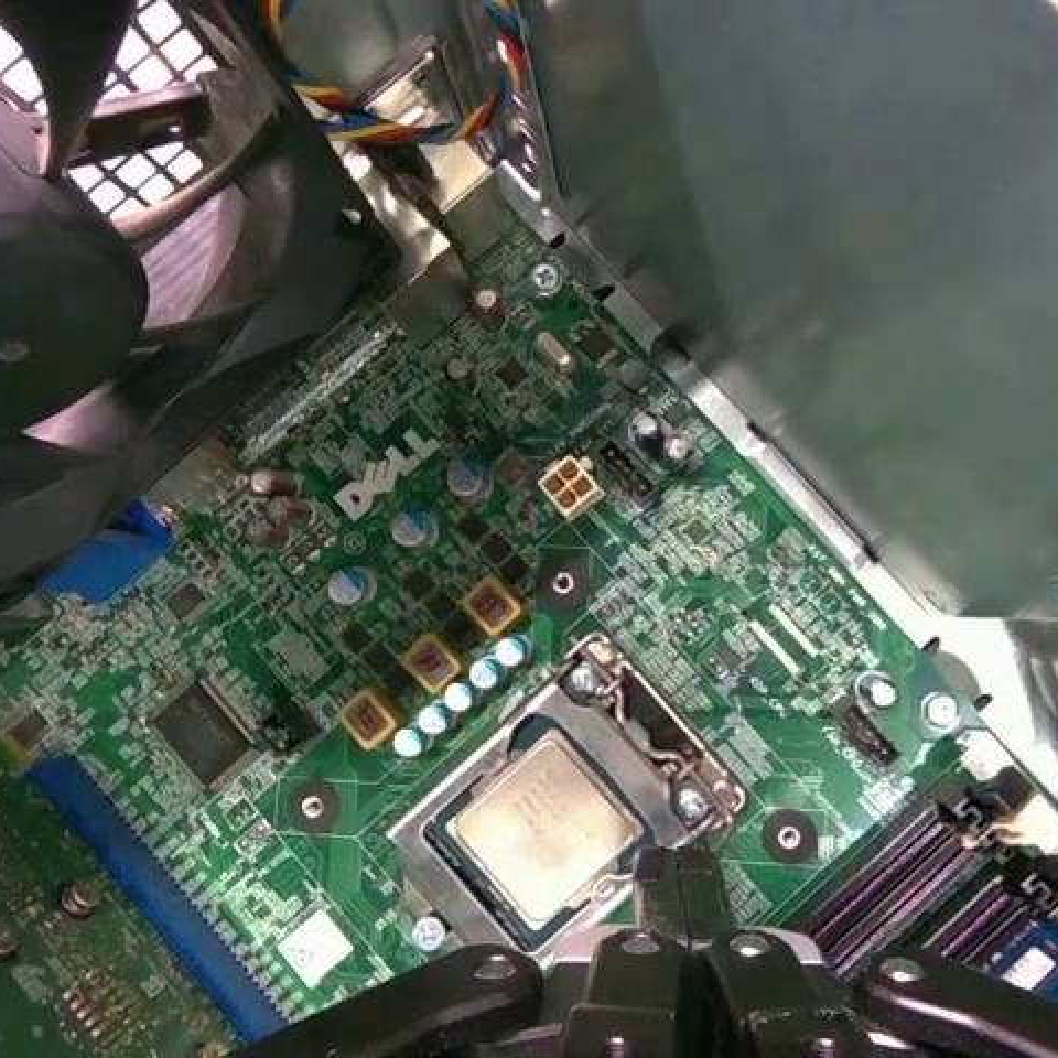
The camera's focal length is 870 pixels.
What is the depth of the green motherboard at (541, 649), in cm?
19.7
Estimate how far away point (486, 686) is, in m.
0.190
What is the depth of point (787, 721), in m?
0.196
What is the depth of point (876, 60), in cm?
7.9
